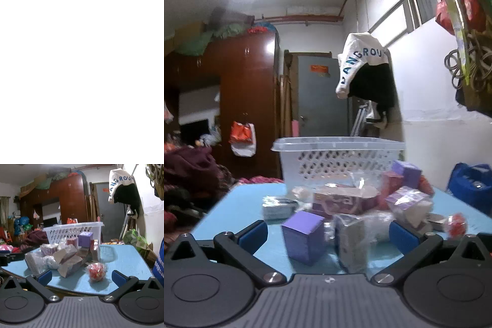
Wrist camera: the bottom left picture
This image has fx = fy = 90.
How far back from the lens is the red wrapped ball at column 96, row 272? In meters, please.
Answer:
Close to 0.203 meters.
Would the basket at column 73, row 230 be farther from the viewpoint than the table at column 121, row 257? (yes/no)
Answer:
yes
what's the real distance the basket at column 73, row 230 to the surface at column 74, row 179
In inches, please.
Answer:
~106.1 inches
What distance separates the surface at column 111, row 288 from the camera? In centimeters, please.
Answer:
Roughly 18.2 centimeters.
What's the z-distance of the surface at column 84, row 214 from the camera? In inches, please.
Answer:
Maybe 98.9 inches.
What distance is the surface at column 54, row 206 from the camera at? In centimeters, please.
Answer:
It's 317.6 centimeters away.
